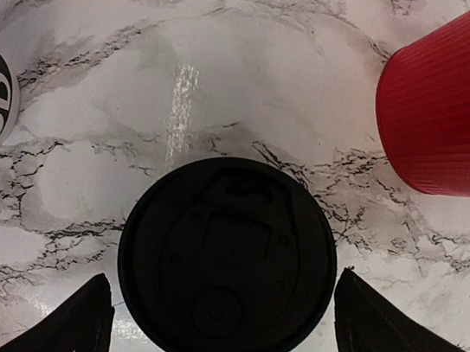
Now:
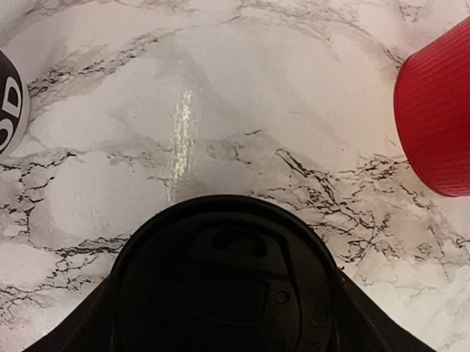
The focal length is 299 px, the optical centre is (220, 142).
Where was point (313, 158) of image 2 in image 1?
[289, 151]
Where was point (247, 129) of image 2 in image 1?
[224, 121]
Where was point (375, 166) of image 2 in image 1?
[352, 161]
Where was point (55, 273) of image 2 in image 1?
[45, 254]
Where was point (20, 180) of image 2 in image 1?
[12, 167]
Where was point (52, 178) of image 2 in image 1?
[41, 166]
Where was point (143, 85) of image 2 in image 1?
[126, 77]
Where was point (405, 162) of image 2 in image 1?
[383, 157]
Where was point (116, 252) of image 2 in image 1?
[99, 235]
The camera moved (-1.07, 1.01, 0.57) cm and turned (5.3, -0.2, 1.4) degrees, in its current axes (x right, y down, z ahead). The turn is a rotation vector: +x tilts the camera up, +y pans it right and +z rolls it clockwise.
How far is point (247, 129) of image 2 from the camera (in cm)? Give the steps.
Match in image 1: (224, 121)
Lens distortion: small
With the camera's turn undone = (224, 121) rotated by (-5.3, 0.2, -1.4) degrees = (225, 149)
Disparity in x = 225 - 247 = -22 px
Pixels from centre = 225 - 220 = 5 px
Depth = (focal length · move right - pixels from centre · move ahead) / disparity = (299 · (-1.07) - 5 · 0.57) / (-22) = (-319.93 - 2.85) / (-22) = -322.78 / (-22) = 14.7 cm
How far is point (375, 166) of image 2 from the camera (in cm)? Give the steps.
Match in image 1: (352, 161)
Lens distortion: too large to triangulate
Depth ≈ 15.4 cm
